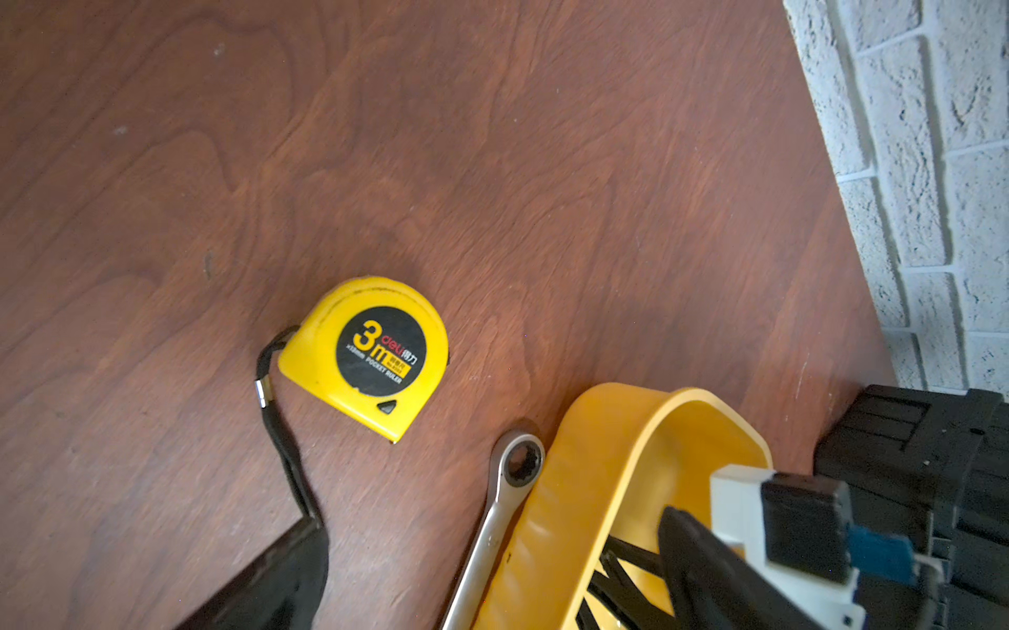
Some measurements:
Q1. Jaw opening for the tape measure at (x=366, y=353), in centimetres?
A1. about 5.6 cm

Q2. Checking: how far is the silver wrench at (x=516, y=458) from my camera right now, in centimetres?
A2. about 21.0 cm

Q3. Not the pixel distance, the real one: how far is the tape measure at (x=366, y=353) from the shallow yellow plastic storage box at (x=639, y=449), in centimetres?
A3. about 13.0 cm

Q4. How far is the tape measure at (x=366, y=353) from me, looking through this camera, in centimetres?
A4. about 13.8 cm

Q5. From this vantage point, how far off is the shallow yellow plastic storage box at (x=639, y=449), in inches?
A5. about 6.6 in

